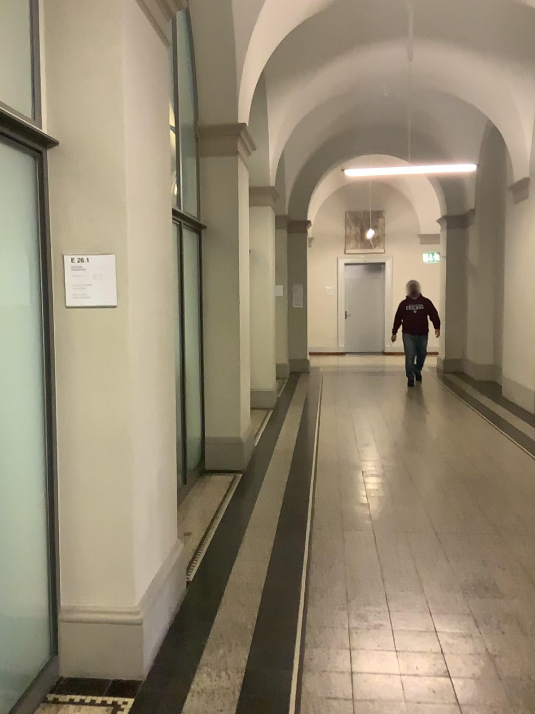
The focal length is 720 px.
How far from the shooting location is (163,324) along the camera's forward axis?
344 cm

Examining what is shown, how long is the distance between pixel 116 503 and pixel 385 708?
131cm

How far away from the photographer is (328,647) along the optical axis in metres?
3.21

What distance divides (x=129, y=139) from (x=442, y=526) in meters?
3.28

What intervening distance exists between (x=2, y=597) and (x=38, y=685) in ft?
1.69

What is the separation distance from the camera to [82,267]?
2859 millimetres

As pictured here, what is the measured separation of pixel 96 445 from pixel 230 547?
5.88ft

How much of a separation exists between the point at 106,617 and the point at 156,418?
0.88 metres

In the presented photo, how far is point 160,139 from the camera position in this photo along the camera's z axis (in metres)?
3.39

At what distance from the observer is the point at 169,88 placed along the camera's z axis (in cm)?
349

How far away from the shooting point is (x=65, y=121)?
282 cm

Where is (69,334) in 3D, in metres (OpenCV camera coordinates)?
(-0.81, -0.09, 2.90)

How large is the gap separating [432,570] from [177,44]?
3.12 m

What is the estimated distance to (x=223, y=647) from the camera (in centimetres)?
321

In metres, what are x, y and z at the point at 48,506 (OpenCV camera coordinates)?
(-0.91, 0.62, 2.96)

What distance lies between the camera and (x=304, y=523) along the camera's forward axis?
4.89 metres

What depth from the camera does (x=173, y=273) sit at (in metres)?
3.57

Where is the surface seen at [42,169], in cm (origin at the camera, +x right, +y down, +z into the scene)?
(-91, -76, 288)
